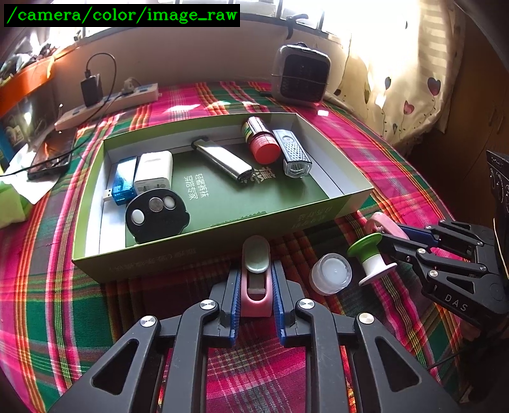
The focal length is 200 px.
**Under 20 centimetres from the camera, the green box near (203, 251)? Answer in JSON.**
{"value": true}

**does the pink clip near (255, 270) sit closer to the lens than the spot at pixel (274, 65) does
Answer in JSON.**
{"value": true}

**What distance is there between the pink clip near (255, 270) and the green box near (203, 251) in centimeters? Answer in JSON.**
{"value_cm": 3.6}

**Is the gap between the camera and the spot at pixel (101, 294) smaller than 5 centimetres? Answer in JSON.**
{"value": false}

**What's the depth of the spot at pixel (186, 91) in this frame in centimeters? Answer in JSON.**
{"value_cm": 35.2}

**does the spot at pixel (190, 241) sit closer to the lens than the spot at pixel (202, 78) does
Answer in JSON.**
{"value": true}

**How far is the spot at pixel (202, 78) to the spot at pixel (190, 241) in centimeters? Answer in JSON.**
{"value_cm": 51.2}

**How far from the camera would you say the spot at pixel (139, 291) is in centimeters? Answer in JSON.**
{"value_cm": 10.8}

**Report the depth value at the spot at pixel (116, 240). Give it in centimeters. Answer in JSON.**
{"value_cm": 12.4}

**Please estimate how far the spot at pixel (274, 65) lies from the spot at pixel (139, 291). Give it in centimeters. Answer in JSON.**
{"value_cm": 41.8}

